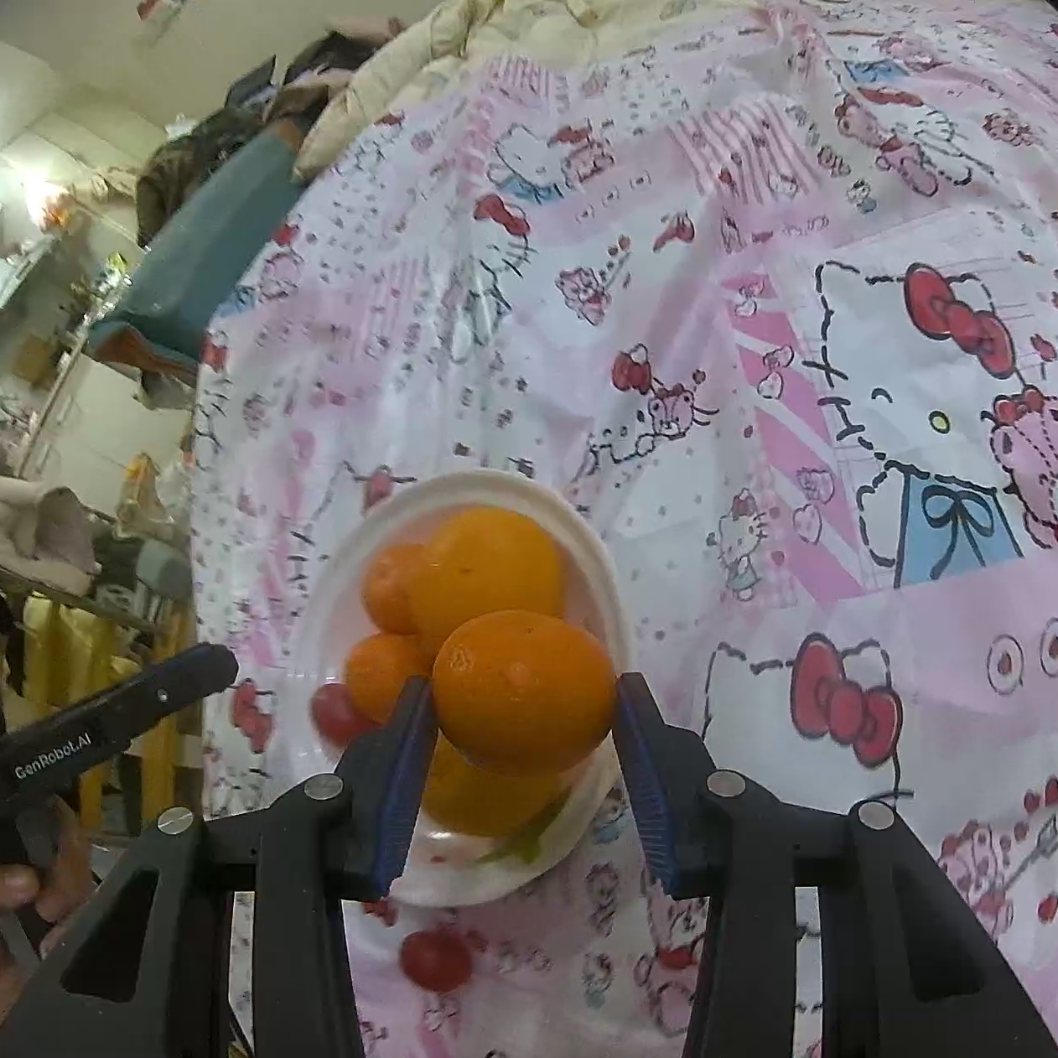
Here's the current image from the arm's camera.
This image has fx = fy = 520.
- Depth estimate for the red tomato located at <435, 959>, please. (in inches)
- approx. 7.0 inches
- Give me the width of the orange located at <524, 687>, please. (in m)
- approx. 0.040 metres
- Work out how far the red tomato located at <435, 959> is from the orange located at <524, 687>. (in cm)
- approx. 17.3 centimetres
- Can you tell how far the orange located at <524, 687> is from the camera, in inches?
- approx. 4.2 inches
